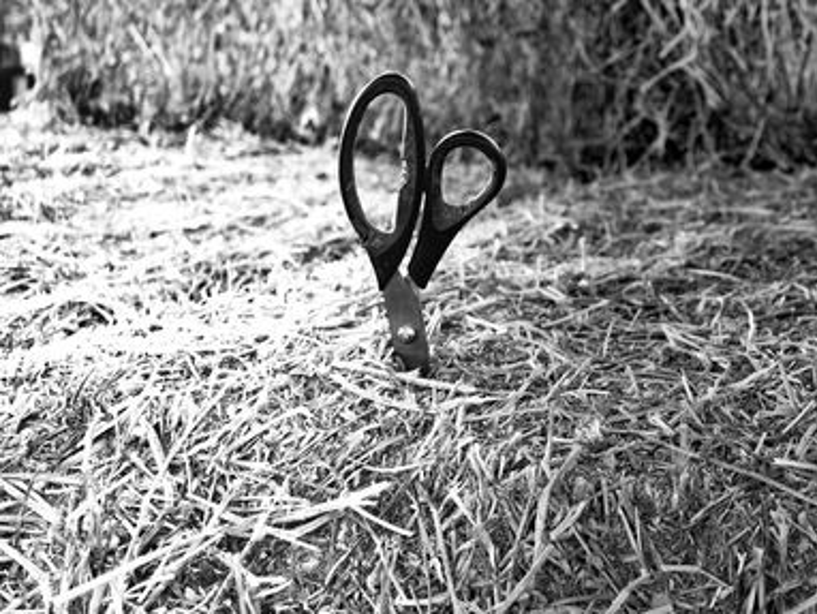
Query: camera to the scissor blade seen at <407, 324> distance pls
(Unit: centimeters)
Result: 99.9 cm
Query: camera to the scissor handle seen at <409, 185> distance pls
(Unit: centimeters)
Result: 98.7 cm
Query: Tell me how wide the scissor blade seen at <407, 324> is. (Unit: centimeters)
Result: 1.6 cm
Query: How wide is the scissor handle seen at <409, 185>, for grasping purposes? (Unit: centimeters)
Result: 3.8 cm
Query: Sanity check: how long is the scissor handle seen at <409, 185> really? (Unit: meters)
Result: 0.097 m
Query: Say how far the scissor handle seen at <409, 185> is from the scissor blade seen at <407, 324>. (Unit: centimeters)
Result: 6.4 cm
